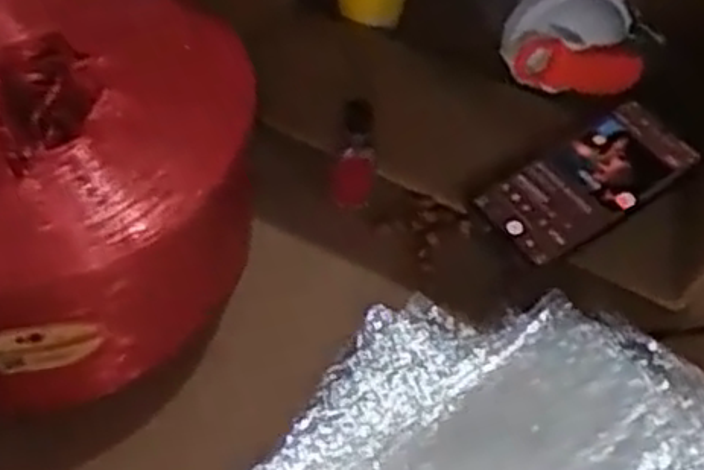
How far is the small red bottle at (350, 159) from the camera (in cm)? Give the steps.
Opposite edges: (365, 99), (346, 207)
Physical size ≈ 7.3 cm
Apparent size = √((365 - 346)² + (207 - 99)²) = 110 px
Focal length ≈ 980 px
Distance from the camera = focal length · physical size / apparent size = 980 · 7.3 / 110 = 65.0 cm
